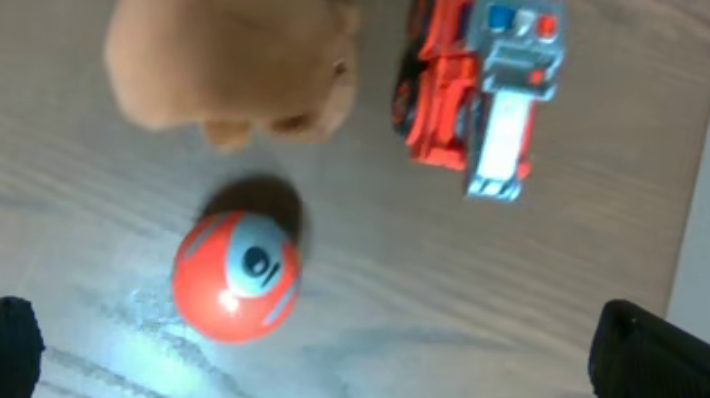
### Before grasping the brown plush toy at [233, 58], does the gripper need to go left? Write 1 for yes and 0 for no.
1

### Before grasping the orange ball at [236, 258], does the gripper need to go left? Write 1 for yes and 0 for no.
1

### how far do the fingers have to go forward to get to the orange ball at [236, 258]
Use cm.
Something like 12.5 cm.

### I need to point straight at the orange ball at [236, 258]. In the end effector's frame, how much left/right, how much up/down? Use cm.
The alignment correction needed for the orange ball at [236, 258] in gripper coordinates is 2.9 cm to the left and 8.6 cm down.

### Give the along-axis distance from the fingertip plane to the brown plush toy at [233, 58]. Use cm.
The brown plush toy at [233, 58] is 13.4 cm ahead.

